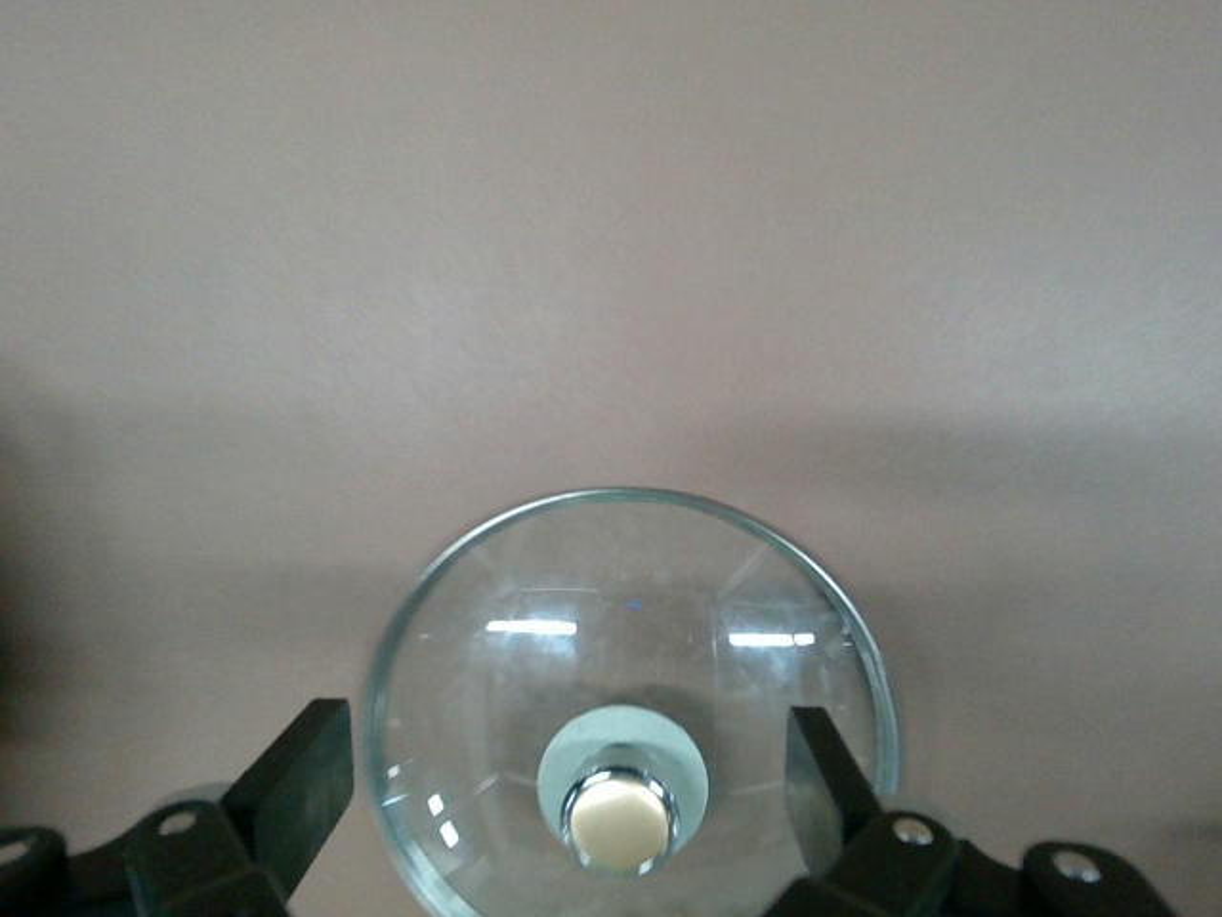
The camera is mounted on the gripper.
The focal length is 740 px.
* **the knob located at column 625, row 820_width:** 4.0 centimetres
* **which nearer the lid located at column 629, row 593 vs the knob located at column 625, row 820:** the knob
